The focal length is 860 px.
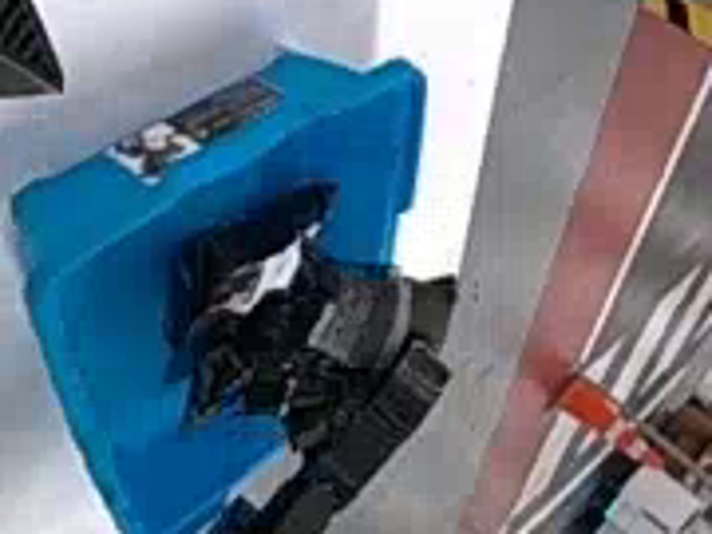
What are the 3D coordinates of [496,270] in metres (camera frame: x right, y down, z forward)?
(0.527, 0.019, 3.227)

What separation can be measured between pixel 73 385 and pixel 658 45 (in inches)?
116.17

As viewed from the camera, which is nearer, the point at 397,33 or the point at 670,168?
the point at 397,33

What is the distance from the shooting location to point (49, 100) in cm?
39.6

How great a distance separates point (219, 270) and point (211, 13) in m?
0.132

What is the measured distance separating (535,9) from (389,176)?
1935 mm

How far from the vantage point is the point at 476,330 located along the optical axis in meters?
3.474

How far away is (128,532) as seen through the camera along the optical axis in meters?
0.538

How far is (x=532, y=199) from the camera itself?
3.050m

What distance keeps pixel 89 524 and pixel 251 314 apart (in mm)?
242

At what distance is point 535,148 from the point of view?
281.0 cm

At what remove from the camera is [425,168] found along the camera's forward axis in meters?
0.679

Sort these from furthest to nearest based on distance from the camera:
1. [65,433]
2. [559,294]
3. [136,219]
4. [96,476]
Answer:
[559,294]
[65,433]
[96,476]
[136,219]

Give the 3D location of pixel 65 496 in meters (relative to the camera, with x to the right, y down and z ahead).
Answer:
(-0.202, 0.160, 0.584)

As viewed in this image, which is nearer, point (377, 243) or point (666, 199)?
point (377, 243)

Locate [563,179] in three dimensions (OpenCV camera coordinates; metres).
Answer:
(0.755, -0.313, 3.141)

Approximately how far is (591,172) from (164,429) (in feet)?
9.592

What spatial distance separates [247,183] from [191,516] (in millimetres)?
235

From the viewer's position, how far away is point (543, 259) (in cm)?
350.8

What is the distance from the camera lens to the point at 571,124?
289.0cm

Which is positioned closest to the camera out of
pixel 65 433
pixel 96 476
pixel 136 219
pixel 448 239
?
pixel 136 219

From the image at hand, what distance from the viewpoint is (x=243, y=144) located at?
0.402 m

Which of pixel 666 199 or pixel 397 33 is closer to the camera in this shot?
pixel 397 33
